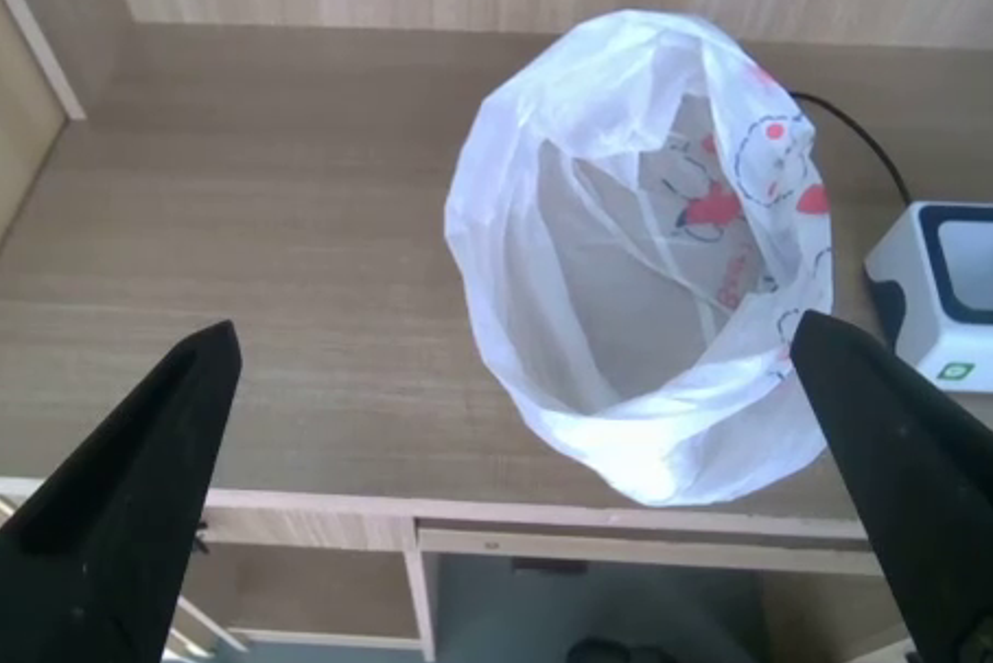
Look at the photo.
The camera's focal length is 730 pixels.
Q: Estimate how far from the lens the bag at x=637, y=215 is. Report lengths in inches. Number only.
A: 21.6
Q: For the bag at x=637, y=215, is its width over 5 in?
A: yes
